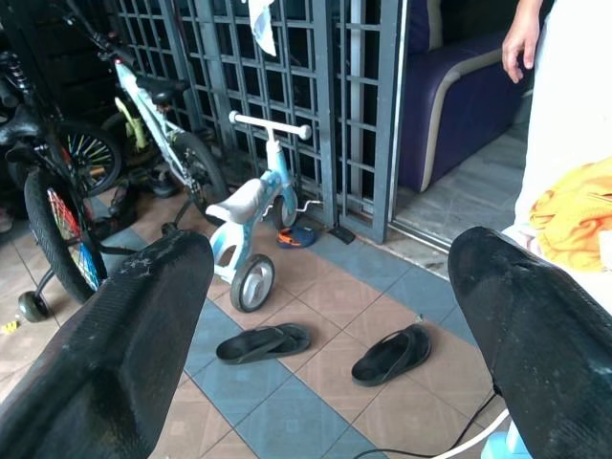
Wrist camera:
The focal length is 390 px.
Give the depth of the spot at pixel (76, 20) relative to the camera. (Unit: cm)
approx. 146.9 centimeters
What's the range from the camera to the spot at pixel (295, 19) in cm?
approx. 116.1 centimeters
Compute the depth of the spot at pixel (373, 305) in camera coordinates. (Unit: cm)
approx. 111.5 centimeters
